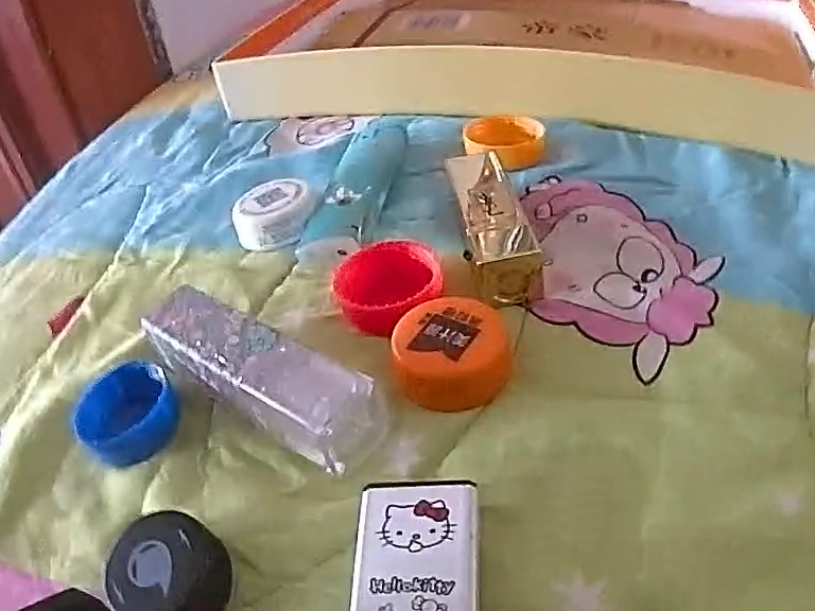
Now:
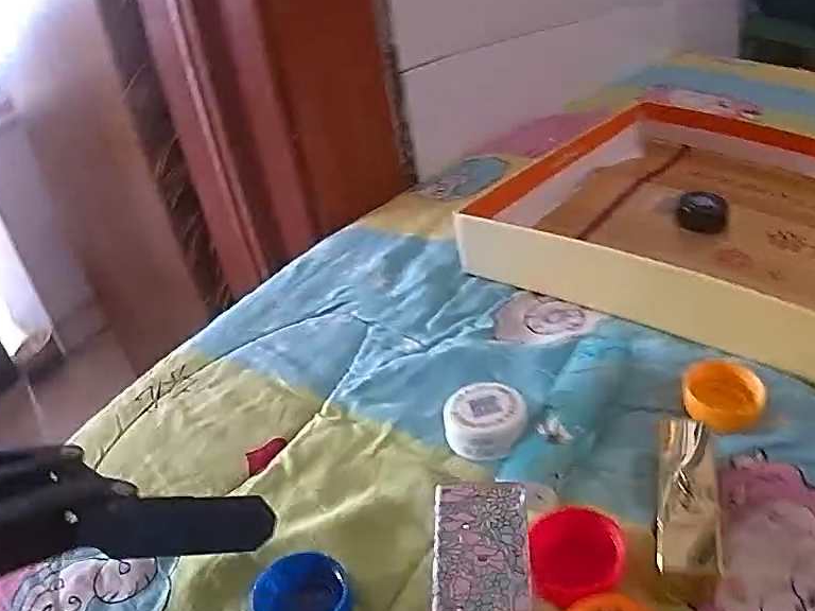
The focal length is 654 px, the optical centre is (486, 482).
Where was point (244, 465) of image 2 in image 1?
[47, 332]
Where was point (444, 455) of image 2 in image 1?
[240, 254]
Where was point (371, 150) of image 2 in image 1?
[125, 54]
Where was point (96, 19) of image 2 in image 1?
out of view
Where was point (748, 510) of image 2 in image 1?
[555, 220]
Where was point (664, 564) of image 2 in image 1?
[482, 262]
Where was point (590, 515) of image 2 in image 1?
[395, 244]
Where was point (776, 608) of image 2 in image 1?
[610, 288]
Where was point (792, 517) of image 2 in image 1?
[601, 216]
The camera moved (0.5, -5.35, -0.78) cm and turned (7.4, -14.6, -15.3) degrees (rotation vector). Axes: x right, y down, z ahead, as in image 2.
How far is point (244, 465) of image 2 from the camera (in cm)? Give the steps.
Match in image 1: (47, 332)
Lens distortion: too large to triangulate
Depth ≈ 24.1 cm
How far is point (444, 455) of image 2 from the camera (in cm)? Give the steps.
Match in image 1: (240, 254)
Lens distortion: too large to triangulate
Depth ≈ 23.4 cm
